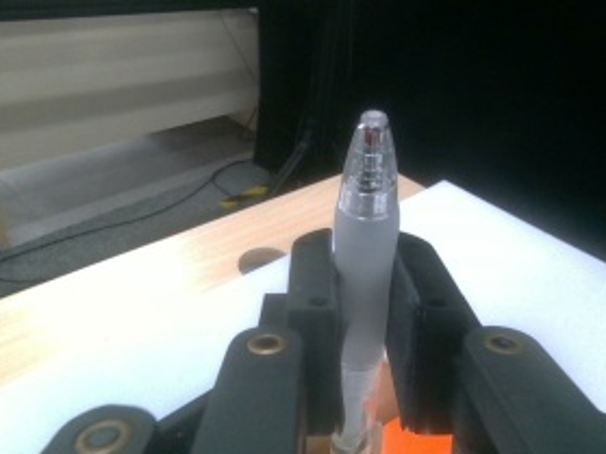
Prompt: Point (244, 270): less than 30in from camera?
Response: yes

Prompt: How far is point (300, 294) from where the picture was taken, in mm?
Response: 82mm

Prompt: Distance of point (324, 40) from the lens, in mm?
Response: 1384mm

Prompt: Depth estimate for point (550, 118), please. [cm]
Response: 97.9cm

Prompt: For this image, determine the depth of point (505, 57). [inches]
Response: 40.4in

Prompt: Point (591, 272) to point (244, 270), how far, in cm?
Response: 32.1cm

